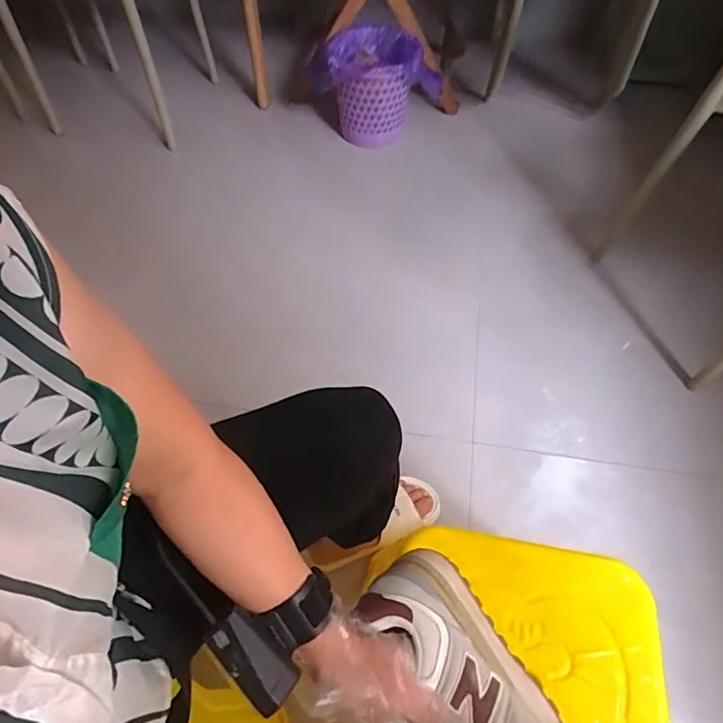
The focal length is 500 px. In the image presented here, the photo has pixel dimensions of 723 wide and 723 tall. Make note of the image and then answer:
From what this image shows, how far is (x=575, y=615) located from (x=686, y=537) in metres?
0.443

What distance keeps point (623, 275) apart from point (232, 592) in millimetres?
1000

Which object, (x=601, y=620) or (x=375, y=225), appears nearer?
(x=601, y=620)

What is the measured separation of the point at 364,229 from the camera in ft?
4.422

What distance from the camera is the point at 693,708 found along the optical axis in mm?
686

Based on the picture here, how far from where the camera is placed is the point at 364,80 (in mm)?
1122

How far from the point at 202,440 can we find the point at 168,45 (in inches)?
61.72

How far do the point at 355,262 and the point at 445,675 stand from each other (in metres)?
1.125

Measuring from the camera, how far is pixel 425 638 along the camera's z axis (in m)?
0.387

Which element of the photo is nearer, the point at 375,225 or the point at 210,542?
the point at 210,542

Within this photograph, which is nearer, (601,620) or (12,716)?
(12,716)

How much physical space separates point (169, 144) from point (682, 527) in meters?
1.436

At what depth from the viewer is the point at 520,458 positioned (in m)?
0.877

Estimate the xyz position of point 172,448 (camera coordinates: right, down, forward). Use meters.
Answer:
(-0.129, 0.059, 0.339)

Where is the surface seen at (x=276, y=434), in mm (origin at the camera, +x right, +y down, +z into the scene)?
(-81, 70, 476)

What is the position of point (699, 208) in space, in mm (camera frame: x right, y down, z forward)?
(729, -330, 1076)

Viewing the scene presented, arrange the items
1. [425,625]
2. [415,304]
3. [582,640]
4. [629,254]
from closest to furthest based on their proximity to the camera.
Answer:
[425,625] → [582,640] → [629,254] → [415,304]

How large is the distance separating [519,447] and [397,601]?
1.795 feet

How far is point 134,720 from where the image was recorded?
34.6 centimetres

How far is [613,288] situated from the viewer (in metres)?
1.051

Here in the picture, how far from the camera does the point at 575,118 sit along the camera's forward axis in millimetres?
1479

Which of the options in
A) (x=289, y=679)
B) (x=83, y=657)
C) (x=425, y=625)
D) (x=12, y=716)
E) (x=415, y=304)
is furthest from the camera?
(x=415, y=304)

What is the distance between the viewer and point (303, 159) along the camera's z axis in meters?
1.429
